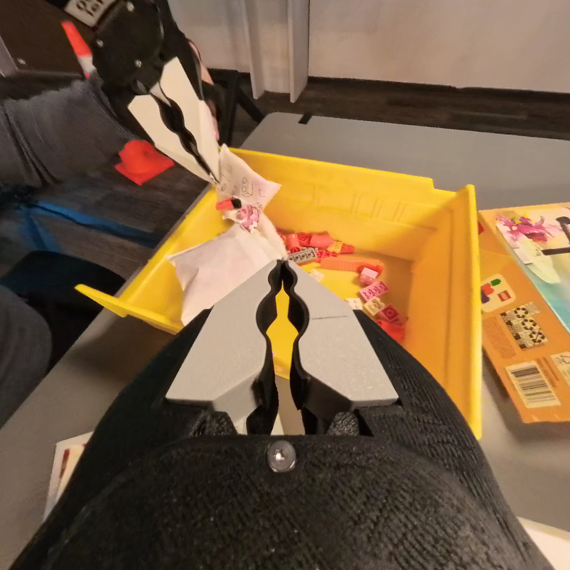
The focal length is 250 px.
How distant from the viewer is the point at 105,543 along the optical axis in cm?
4.0

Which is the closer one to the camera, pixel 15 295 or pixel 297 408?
pixel 297 408

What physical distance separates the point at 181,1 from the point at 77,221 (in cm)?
223.6

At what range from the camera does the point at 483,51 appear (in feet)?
6.03

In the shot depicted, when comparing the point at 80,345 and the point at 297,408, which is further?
the point at 80,345

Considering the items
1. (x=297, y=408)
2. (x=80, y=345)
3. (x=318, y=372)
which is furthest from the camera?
(x=80, y=345)

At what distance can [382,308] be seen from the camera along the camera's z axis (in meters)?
0.26

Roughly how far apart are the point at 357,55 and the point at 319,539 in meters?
2.90

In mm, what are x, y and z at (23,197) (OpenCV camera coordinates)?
(-1685, -564, 1581)

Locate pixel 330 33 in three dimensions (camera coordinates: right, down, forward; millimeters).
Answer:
(376, -2058, 2025)

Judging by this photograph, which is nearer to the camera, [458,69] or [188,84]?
[188,84]

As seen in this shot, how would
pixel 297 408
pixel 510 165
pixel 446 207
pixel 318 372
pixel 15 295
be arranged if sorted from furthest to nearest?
pixel 510 165 > pixel 15 295 > pixel 446 207 > pixel 297 408 > pixel 318 372

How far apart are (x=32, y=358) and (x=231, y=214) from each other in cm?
35.2

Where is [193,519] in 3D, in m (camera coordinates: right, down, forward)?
(-0.016, 0.040, 0.042)

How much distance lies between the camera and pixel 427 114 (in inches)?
74.67

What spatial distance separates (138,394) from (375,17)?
284.3 centimetres

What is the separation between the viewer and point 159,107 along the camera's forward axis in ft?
0.71

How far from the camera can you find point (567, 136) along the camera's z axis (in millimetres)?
1635

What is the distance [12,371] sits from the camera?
0.985 ft

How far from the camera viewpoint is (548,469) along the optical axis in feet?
0.63

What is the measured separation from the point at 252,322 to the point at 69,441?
0.838 ft

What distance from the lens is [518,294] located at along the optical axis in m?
0.21

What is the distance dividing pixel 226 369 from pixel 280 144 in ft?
1.65
